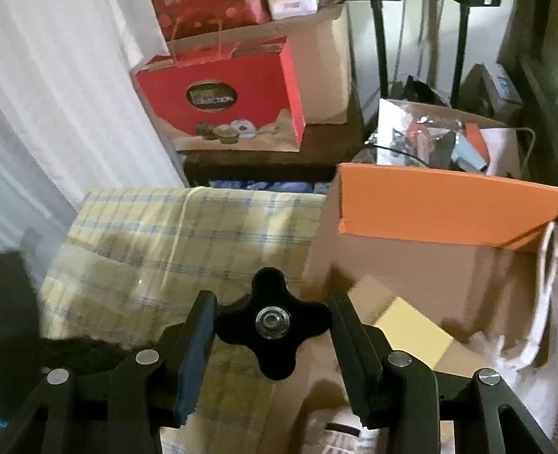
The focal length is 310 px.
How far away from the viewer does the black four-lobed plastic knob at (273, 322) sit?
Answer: 4.5 in
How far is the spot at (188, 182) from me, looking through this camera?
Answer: 29.5 in
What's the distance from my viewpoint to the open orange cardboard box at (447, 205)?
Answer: 9.8 in
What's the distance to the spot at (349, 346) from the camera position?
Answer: 3.6 in
